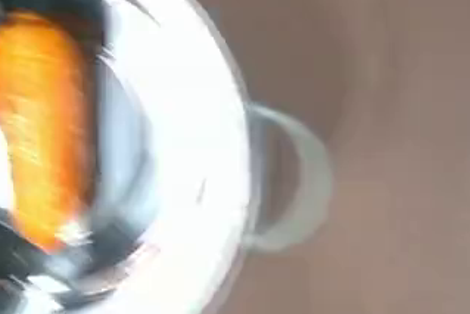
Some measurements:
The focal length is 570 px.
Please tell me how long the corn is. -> I'd guess 14.5 cm.
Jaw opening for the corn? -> Something like 5.0 cm.
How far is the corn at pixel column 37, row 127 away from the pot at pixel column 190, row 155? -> I'd say 9.0 cm.
